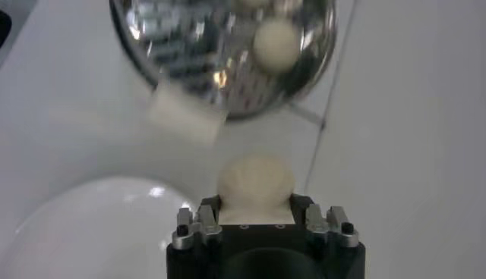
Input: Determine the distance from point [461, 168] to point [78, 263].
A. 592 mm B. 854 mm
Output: A. 592 mm
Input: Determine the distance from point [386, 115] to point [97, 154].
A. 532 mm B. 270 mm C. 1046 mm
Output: A. 532 mm
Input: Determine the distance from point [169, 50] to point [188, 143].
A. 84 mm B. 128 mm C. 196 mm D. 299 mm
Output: C. 196 mm
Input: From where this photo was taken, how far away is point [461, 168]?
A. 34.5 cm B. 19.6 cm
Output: A. 34.5 cm
